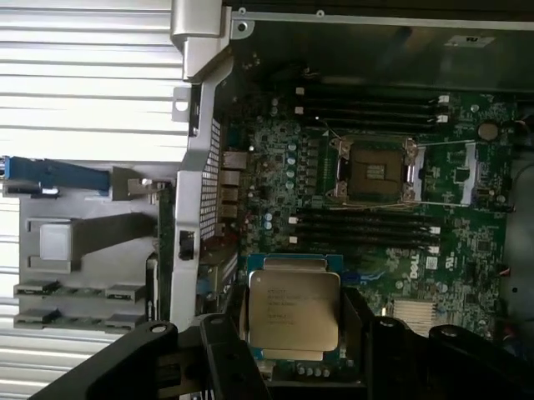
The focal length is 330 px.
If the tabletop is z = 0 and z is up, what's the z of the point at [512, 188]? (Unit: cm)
Approximately 0.0 centimeters.

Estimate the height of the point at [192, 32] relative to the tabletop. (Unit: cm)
Approximately 16.8 centimeters.

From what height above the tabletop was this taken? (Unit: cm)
Approximately 37.5 centimeters.

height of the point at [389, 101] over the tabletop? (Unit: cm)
Approximately 1.6 centimeters.

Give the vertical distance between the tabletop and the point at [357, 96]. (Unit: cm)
Approximately 1.6 centimeters.

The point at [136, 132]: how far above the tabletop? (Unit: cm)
Approximately 0.0 centimeters.

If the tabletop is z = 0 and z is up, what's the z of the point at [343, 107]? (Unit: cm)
Approximately 1.7 centimeters.

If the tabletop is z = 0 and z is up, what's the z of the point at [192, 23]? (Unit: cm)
Approximately 16.8 centimeters.

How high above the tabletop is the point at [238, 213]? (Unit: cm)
Approximately 1.7 centimeters.

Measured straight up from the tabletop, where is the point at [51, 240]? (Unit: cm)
Approximately 13.7 centimeters.

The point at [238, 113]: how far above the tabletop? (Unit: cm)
Approximately 1.5 centimeters.

